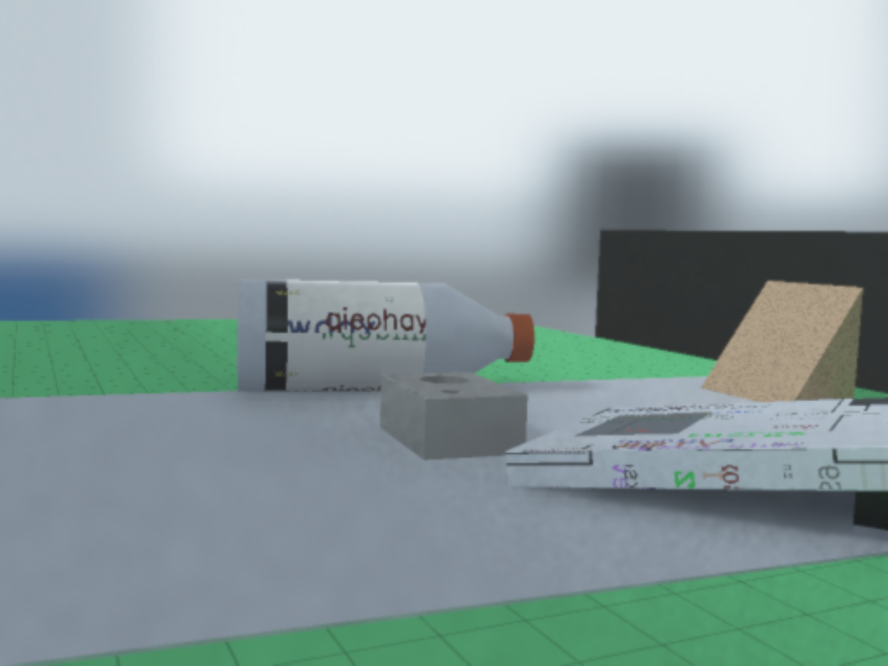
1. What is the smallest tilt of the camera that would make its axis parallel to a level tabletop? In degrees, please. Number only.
6
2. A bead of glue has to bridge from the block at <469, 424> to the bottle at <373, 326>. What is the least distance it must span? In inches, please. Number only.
2.6
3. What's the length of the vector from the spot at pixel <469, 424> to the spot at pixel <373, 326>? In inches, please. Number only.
5.5
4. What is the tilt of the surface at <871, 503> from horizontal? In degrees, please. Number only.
90
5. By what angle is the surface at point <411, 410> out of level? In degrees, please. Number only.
90
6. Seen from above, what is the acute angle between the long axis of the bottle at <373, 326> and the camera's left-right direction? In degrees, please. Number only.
12
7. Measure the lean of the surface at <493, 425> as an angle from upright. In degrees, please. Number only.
0
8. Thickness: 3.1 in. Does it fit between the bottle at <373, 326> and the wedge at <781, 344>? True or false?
true
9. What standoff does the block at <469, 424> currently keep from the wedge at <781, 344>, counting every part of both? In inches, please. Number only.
7.8
